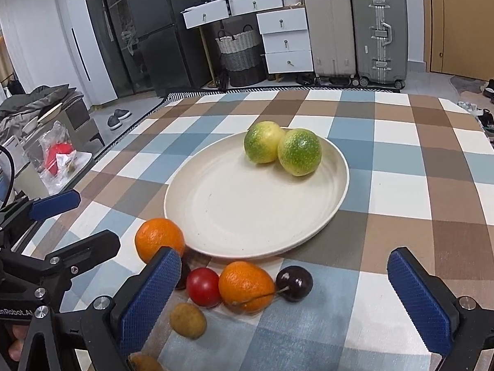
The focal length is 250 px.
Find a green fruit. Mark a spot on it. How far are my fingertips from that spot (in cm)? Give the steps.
Where the fingertips would meet: pixel (286, 249), depth ≈ 12.9 cm
Green fruit: pixel (298, 152), depth ≈ 30.2 cm
Ahead = object depth - fingertip depth = 30.2 - 12.9 = 17.3 cm
Right of the fingertips ≈ 1.6 cm
Down from the fingertips ≈ -6.9 cm
Straight-line distance = sqrt(ahead^2 + right^2 + down^2) = sqrt(17.3^2 + 1.6^2 + (-6.9)^2) = 18.7 cm
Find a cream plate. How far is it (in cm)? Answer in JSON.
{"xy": [234, 208], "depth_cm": 30.3}
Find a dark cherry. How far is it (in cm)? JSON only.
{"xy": [293, 282], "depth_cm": 19.8}
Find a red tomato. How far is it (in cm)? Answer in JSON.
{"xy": [202, 280], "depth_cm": 19.7}
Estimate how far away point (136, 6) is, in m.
1.805
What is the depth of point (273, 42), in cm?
185.6
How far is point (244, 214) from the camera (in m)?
0.292
